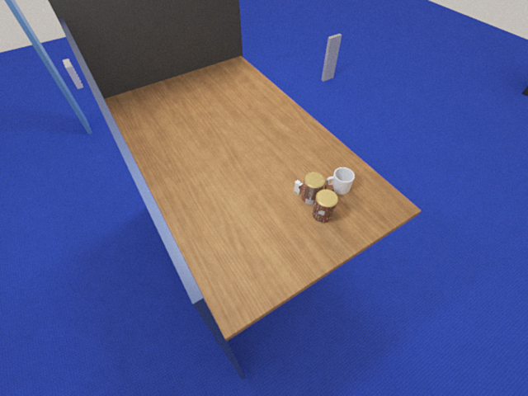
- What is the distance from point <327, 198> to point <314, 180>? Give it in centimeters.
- 8.8 cm
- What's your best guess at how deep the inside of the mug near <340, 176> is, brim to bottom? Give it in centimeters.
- 6.7 cm
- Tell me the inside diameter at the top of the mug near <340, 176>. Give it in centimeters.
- 6.9 cm
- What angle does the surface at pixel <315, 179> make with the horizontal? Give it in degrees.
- 0°
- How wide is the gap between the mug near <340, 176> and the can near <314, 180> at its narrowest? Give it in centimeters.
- 3.6 cm
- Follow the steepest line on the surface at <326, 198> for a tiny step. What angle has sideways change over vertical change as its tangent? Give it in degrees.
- 90°
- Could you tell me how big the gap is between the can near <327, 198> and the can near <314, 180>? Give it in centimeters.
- 1.3 cm
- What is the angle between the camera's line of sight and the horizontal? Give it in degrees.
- 53°
